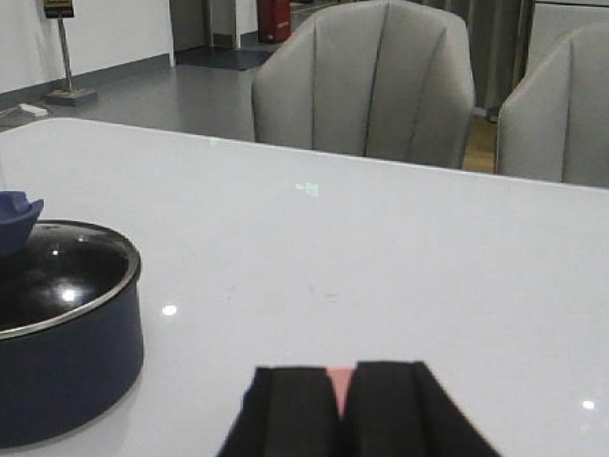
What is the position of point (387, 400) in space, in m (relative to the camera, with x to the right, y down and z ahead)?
(0.013, 0.026, 0.102)

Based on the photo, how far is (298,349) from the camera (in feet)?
1.761

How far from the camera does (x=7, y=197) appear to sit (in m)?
0.470

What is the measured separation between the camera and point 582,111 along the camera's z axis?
49.03 inches

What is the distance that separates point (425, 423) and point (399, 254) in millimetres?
603

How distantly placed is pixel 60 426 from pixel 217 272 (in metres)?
0.247

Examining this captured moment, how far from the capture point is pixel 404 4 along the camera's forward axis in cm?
145.0

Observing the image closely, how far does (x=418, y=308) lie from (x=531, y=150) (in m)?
0.752

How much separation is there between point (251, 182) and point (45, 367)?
51.0 centimetres

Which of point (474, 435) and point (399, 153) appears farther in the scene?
point (399, 153)

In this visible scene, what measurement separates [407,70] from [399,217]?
70.3 cm

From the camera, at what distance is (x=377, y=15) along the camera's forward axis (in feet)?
4.751

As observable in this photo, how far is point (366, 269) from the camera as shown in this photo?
66.5cm

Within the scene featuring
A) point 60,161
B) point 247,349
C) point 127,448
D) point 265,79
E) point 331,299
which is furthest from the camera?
point 265,79

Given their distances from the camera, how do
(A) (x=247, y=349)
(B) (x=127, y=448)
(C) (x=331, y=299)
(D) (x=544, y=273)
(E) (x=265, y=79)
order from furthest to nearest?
(E) (x=265, y=79)
(D) (x=544, y=273)
(C) (x=331, y=299)
(A) (x=247, y=349)
(B) (x=127, y=448)

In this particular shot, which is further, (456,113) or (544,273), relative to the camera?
(456,113)

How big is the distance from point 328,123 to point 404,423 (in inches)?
55.78

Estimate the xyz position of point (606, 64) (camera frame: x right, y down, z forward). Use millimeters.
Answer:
(558, -302, 1233)

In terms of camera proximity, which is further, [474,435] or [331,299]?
[331,299]

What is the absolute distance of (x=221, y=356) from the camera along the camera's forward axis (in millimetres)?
529

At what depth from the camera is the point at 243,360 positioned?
52.4 centimetres

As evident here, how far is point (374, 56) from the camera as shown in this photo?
1455 mm

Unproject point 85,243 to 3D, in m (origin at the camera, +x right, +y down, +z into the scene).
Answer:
(-0.167, 0.012, 0.521)
